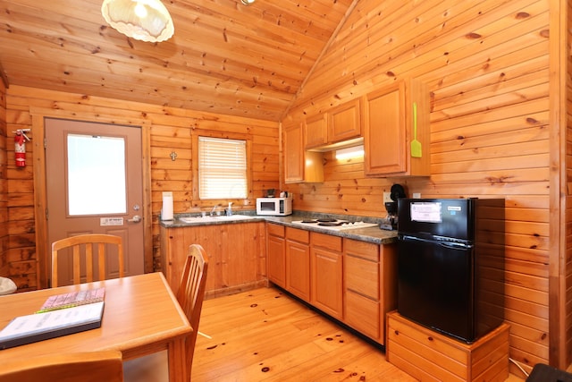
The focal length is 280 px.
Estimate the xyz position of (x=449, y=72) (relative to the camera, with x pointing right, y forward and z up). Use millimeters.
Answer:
(1315, 2258, 958)

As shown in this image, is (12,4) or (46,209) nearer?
(12,4)

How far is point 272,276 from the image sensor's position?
351 centimetres

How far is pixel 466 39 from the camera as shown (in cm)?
214

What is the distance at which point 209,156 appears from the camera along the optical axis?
394 cm

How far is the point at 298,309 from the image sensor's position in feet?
9.64

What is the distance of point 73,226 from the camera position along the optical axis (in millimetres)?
3078

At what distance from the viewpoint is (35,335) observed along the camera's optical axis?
3.10ft

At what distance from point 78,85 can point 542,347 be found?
15.1 feet

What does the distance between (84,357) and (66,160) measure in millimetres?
3287

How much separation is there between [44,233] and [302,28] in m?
3.60

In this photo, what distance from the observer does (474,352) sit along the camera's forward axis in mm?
1631

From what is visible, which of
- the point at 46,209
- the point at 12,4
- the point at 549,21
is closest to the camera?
the point at 549,21

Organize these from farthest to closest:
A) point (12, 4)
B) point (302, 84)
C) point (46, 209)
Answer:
1. point (302, 84)
2. point (46, 209)
3. point (12, 4)

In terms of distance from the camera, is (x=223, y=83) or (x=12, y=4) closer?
(x=12, y=4)

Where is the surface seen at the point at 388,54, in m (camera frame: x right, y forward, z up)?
(1.01, 2.77, 1.35)

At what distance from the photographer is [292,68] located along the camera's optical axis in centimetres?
369

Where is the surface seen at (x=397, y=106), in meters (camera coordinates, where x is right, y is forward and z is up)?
(0.90, 2.28, 0.68)

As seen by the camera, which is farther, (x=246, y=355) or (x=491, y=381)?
(x=246, y=355)

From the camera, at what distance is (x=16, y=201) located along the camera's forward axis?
9.36 feet

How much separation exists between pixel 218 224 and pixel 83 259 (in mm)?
1498

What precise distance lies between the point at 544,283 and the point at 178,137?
3830mm

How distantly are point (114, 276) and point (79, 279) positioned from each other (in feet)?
6.14
